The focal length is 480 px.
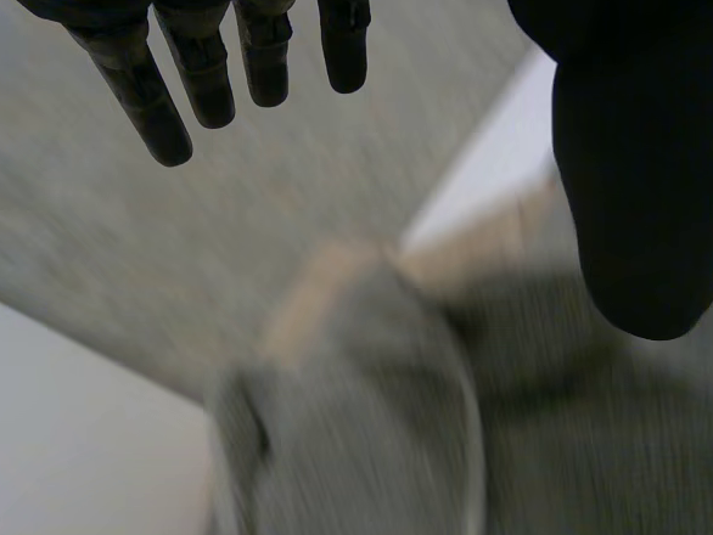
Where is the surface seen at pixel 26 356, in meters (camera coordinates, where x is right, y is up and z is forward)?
(-0.330, -0.090, 0.475)

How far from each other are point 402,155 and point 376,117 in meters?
0.054

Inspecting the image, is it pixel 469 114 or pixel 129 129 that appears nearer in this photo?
pixel 129 129

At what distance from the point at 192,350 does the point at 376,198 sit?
28.3cm

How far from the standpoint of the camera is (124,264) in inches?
20.57

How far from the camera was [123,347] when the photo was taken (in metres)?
0.539

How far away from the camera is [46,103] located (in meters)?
0.475

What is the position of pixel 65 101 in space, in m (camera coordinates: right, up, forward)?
(-0.292, 0.167, 0.479)

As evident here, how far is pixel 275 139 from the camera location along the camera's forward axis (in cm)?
53.9

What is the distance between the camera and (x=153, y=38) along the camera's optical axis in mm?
488

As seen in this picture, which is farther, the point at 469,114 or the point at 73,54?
the point at 469,114

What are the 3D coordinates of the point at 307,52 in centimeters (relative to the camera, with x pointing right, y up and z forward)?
(-5.4, 23.8, 53.0)

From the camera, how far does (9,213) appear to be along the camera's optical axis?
0.485 meters

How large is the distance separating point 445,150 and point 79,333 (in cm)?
47.5

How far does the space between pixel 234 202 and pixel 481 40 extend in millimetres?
356

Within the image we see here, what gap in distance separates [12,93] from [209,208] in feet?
0.697

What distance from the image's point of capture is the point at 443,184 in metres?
0.597

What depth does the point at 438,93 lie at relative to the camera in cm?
57.8

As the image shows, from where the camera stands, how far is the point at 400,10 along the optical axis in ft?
1.799

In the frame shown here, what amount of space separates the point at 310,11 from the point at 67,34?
0.245m
